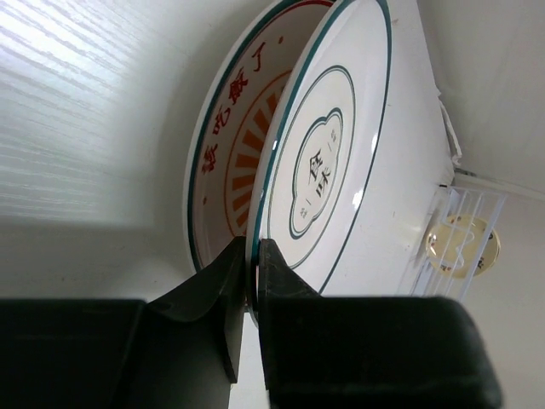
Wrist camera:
line length the sunburst plate @ (226, 162) to the spot at pixel (354, 47):
9.9 centimeters
deeper object, the spot at pixel (261, 74) vs the spot at pixel (354, 47):
The spot at pixel (354, 47)
camera-to-spot at pixel (271, 214) distance:
16.9 centimeters
sensor-to-sunburst plate @ (226, 162) distance:
15.1 centimeters
